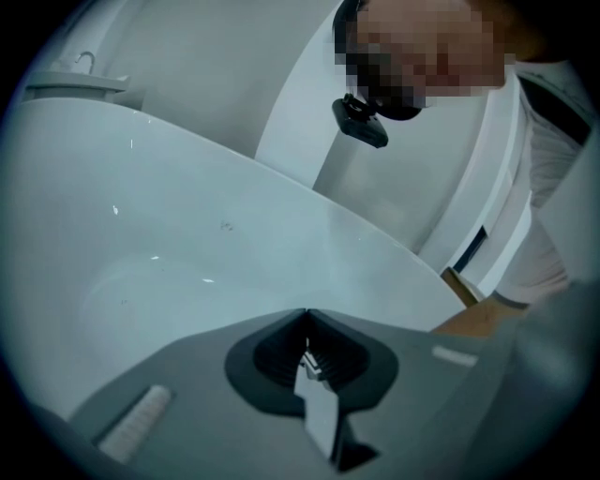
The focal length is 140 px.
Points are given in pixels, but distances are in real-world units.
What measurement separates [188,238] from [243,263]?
195 mm

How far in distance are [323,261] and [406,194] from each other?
56.7 cm

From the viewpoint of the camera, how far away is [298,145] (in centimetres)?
36.2

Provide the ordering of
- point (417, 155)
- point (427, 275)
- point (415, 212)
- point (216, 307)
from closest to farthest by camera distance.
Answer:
point (427, 275)
point (216, 307)
point (417, 155)
point (415, 212)

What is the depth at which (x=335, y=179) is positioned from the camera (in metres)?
0.57

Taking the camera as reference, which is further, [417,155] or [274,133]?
[417,155]

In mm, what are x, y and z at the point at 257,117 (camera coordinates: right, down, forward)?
(-172, -468, 426)

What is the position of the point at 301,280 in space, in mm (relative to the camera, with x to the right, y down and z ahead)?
(-4, 139, 470)

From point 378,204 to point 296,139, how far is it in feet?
1.60

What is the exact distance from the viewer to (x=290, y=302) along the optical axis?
48.0cm

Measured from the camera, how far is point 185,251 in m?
0.39

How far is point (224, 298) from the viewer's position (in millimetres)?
401

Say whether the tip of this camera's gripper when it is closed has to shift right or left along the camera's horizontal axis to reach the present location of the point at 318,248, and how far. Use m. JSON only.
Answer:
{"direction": "right", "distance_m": 0.041}

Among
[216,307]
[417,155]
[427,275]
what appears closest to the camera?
[427,275]

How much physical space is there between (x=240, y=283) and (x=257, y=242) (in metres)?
0.16

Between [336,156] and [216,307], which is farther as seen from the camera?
[336,156]

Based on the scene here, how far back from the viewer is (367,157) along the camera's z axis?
525 millimetres

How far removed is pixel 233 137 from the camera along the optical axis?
45.7 cm

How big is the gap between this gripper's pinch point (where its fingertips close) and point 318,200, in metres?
0.33

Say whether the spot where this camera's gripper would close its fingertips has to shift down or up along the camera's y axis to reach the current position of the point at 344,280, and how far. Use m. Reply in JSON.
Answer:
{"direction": "down", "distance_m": 0.085}

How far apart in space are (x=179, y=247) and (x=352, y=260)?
0.57 metres

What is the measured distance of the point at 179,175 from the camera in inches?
12.42

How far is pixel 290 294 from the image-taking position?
480 mm

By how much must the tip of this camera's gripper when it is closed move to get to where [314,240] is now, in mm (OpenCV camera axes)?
(28, -52, 315)

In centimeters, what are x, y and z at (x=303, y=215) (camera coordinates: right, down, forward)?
(0.2, -7.1, 40.0)

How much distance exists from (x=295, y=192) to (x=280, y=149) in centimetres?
13.8

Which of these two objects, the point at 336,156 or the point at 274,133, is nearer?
the point at 274,133
